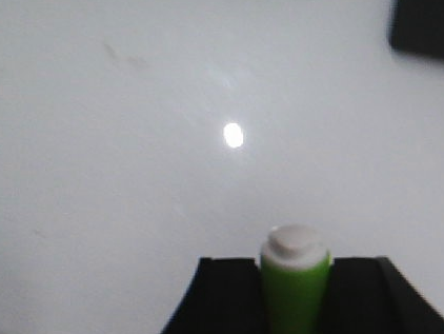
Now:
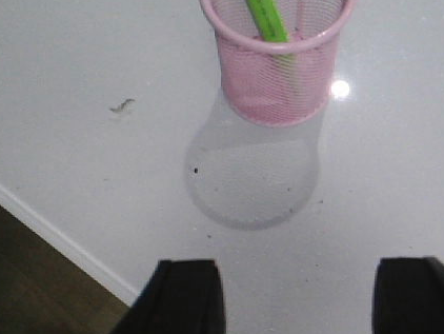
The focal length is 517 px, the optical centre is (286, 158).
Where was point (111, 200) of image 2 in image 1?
out of view
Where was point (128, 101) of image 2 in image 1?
out of view
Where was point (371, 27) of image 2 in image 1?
[68, 261]
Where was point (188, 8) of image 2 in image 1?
out of view
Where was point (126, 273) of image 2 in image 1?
out of view
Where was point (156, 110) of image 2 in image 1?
out of view
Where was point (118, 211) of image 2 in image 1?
out of view
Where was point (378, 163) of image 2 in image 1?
out of view
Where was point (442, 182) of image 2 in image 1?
out of view
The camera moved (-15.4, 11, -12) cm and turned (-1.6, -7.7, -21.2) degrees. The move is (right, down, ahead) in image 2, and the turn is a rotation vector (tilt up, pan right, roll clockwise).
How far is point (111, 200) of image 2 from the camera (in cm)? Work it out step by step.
Match in image 1: out of view, so can't triangulate
Depth by eye ≈ 34.5 cm
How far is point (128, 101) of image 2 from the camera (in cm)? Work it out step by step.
Match in image 1: out of view, so can't triangulate
Depth by eye ≈ 37.6 cm
